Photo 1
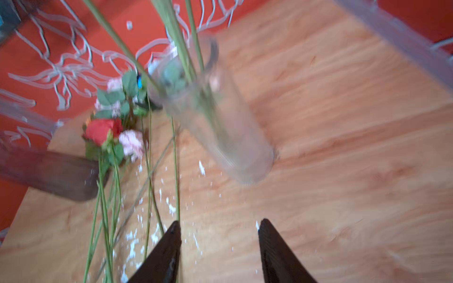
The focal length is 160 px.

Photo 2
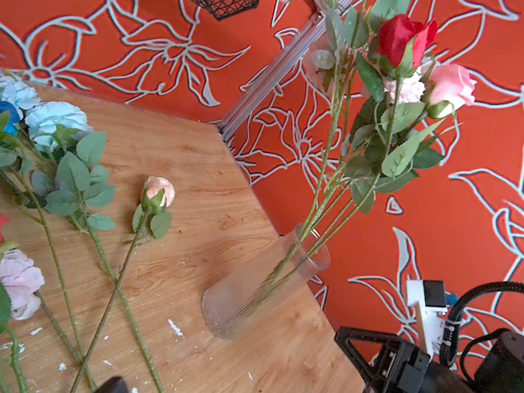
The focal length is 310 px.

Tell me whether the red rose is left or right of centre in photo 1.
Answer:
left
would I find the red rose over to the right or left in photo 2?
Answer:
right
